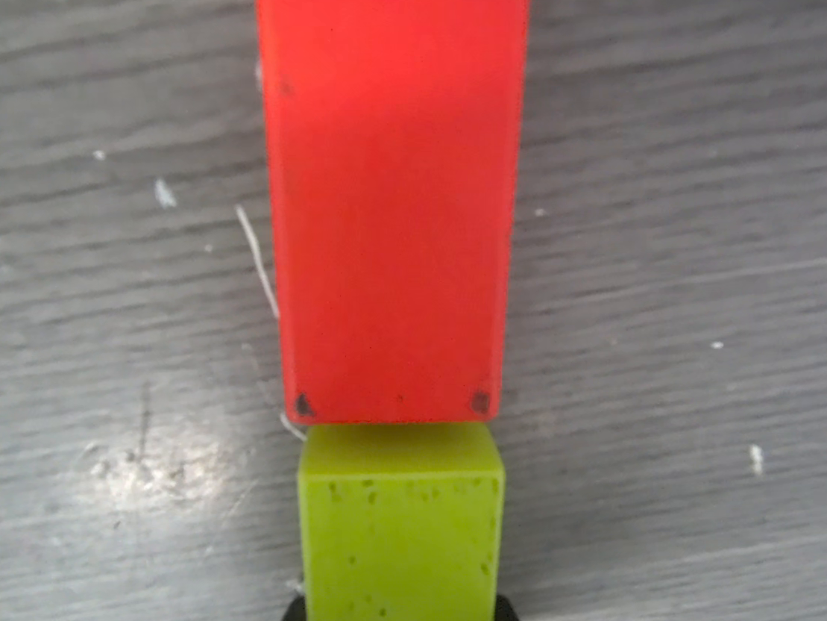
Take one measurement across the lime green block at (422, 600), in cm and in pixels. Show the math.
True span ~ 2.8 cm
Opposite edges: (307, 602), (494, 599)
Apparent span = sqrt((494 - 307)**2 + (602 - 599)**2) = 187 px
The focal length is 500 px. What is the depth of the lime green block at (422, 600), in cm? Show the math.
Depth = focal length * true span / apparent span = 500 * 2.8 / 187 = 7.5 cm
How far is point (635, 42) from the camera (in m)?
0.067
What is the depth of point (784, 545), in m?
0.095
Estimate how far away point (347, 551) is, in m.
0.072
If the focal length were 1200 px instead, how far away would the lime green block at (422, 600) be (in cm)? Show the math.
Depth = focal length * true span / apparent span = 1200 * 2.8 / 187 = 18.0 cm
